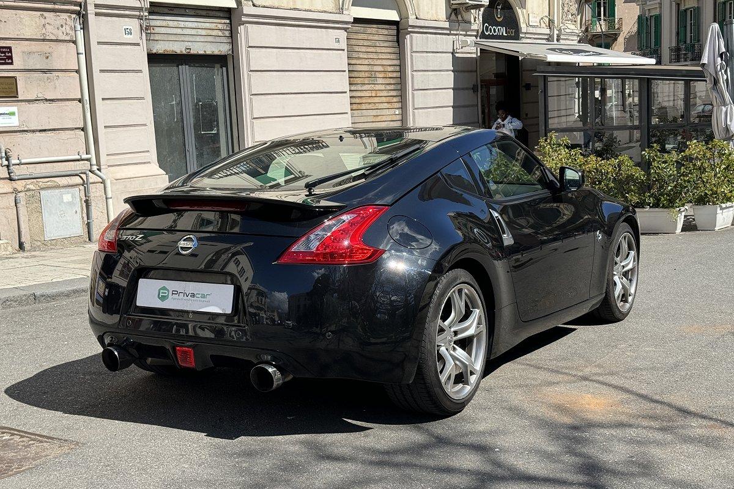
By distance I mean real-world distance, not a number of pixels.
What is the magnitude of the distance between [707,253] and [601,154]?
4577 millimetres

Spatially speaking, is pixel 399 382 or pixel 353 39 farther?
pixel 353 39

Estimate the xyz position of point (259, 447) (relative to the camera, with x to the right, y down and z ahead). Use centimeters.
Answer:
(-47, 88, 396)

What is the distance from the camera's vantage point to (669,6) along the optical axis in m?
60.4

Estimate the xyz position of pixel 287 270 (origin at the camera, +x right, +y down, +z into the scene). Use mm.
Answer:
(-339, 111, 3904)

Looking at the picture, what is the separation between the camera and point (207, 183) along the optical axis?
4.73m

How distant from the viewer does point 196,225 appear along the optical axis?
414 centimetres

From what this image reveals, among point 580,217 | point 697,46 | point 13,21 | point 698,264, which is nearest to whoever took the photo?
point 580,217

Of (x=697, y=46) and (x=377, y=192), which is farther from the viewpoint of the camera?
(x=697, y=46)

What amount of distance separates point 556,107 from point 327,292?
11.0 meters

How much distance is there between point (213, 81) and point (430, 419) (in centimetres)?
1116

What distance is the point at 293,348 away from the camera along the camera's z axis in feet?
12.8

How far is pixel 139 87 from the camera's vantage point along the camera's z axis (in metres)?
12.9

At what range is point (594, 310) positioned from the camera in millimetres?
6176

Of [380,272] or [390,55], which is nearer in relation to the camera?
[380,272]

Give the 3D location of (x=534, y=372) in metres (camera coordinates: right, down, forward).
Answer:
(0.94, 0.72, 5.10)

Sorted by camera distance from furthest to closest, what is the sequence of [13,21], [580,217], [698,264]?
[13,21]
[698,264]
[580,217]

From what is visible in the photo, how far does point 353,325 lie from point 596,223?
2452 millimetres

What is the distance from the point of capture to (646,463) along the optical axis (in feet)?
12.0

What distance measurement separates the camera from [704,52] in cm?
1388

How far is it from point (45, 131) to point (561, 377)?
28.5 ft

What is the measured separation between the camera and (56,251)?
11.1 m

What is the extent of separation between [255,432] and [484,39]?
18.7m
